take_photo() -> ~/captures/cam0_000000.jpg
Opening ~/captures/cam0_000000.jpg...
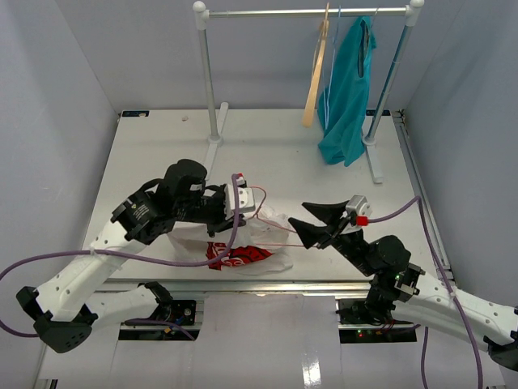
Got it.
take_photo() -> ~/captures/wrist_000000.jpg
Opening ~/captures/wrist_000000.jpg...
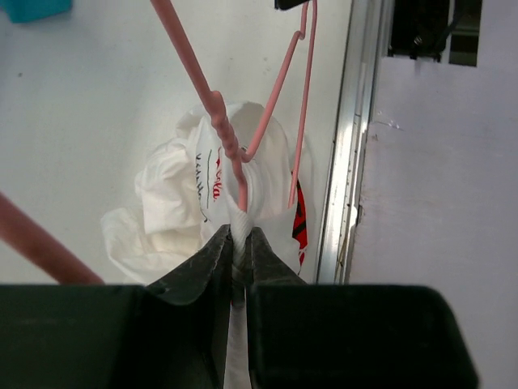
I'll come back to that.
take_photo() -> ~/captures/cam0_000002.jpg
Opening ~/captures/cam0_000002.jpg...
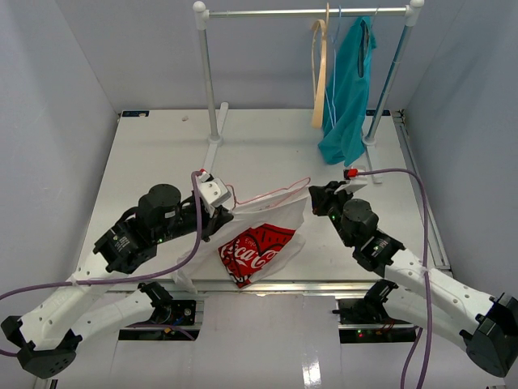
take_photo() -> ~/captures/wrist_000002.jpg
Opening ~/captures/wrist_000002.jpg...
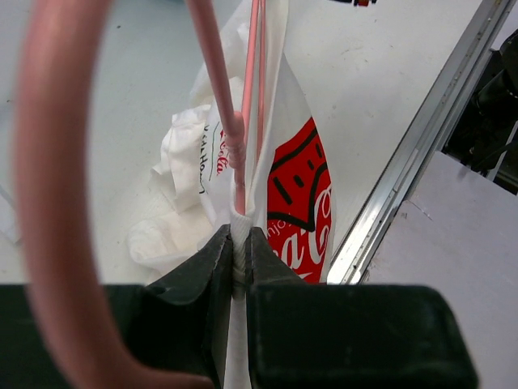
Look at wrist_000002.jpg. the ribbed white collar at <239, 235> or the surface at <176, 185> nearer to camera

the ribbed white collar at <239, 235>

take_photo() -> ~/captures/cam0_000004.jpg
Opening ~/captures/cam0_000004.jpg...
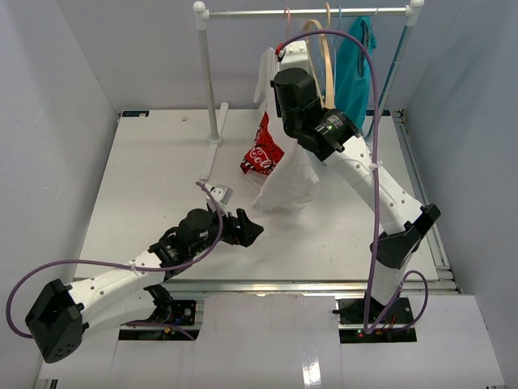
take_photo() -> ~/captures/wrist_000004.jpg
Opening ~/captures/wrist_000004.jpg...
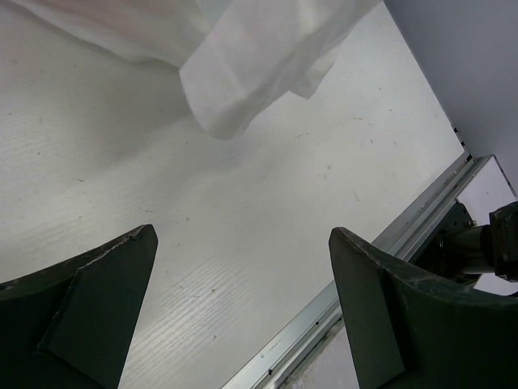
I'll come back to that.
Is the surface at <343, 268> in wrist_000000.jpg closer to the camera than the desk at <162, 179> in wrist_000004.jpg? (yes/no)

no

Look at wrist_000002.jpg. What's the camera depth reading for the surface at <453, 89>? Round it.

48cm

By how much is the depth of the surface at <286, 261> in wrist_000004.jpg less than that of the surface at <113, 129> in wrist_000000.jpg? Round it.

14cm

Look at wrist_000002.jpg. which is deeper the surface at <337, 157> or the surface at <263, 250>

the surface at <337, 157>

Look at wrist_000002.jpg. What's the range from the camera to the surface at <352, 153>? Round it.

45cm

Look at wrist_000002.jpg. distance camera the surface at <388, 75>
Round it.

49cm

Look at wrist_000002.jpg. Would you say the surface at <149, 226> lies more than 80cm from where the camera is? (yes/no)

no

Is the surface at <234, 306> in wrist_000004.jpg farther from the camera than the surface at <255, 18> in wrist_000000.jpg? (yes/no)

no

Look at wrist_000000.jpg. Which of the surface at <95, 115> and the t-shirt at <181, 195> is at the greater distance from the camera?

the surface at <95, 115>

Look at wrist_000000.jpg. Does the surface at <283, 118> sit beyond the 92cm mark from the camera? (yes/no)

no

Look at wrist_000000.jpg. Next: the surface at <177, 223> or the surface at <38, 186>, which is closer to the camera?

the surface at <177, 223>

